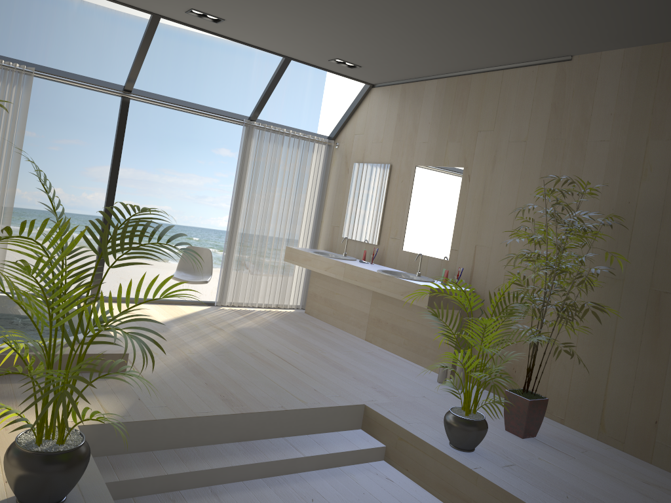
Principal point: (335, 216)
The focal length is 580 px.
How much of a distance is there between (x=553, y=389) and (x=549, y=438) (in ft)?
1.71

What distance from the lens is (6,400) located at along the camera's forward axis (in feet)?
10.1

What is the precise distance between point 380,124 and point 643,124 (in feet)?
9.65

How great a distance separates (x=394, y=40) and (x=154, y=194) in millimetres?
12377

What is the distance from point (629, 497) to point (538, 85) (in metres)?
3.06

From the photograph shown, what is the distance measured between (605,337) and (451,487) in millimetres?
1602

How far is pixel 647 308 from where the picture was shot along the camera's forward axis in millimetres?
3821

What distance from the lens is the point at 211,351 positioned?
465cm

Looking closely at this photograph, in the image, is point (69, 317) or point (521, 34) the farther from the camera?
point (521, 34)

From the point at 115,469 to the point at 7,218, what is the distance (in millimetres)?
3199

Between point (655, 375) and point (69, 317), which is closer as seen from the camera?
point (69, 317)

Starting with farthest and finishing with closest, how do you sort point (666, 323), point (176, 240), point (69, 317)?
point (176, 240) → point (666, 323) → point (69, 317)

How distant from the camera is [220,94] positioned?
1638 centimetres

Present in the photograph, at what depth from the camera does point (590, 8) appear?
3581 millimetres

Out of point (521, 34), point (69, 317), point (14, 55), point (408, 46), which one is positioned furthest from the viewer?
point (14, 55)

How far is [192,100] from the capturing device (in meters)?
16.1

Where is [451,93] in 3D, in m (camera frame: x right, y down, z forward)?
(1.12, -1.18, 5.56)

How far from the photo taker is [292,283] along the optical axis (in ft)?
22.6

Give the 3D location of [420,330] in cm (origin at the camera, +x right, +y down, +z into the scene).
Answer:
(78, 104, 532)

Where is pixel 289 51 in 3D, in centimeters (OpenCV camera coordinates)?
(-45, -164, 574)

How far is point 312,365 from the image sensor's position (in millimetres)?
4699

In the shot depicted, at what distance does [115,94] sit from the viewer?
5672 millimetres

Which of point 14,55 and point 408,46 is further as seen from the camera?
point 14,55
